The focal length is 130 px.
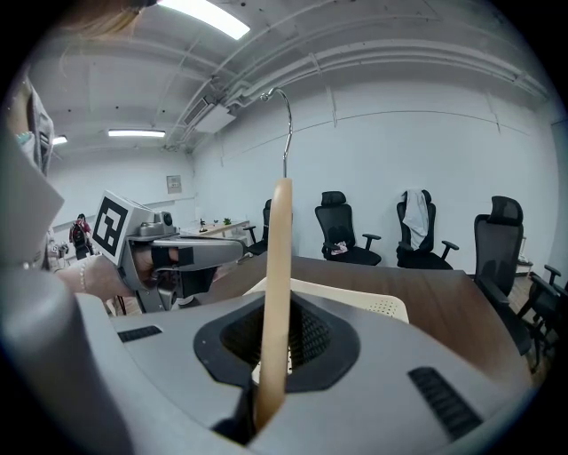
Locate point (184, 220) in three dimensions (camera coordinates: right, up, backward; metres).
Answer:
(-3.271, 0.162, -3.826)

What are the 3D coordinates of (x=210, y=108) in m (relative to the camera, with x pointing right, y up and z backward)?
(-1.332, 2.136, -1.807)

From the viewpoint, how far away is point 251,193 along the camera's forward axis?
8.495 feet

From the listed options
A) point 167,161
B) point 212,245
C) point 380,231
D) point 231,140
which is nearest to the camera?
point 212,245

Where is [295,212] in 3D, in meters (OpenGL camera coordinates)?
(0.201, 0.212, -2.180)

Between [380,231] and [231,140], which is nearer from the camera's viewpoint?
[380,231]

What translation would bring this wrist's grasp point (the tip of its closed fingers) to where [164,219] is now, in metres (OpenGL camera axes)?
(-0.157, 0.062, -0.043)

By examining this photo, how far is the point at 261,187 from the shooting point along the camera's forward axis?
243.3cm

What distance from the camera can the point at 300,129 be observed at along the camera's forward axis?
71.12 inches

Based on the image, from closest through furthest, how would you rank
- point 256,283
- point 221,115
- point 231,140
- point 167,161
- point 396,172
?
point 256,283 < point 396,172 < point 221,115 < point 231,140 < point 167,161

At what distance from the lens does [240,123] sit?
2392 mm

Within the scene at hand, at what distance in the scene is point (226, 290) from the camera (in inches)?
22.03

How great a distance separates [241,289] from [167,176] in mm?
4591

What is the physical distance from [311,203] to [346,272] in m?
1.509

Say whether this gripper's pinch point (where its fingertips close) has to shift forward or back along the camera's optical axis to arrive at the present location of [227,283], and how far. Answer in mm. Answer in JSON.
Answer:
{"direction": "forward", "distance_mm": 500}

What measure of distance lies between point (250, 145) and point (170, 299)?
2.848m

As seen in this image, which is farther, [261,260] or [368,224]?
[368,224]

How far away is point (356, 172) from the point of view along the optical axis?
1.548 metres

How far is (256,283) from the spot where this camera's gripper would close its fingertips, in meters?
0.563

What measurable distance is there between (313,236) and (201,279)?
6.600 ft

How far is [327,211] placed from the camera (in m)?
1.645

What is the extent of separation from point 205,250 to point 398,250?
1.759 meters

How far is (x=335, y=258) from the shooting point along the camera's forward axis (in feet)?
4.643

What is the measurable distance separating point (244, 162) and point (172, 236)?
2.805 m

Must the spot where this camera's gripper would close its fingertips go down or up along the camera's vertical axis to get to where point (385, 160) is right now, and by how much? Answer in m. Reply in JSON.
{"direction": "up", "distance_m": 0.848}

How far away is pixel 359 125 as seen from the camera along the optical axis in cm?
136.0

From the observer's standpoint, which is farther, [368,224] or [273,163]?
[273,163]
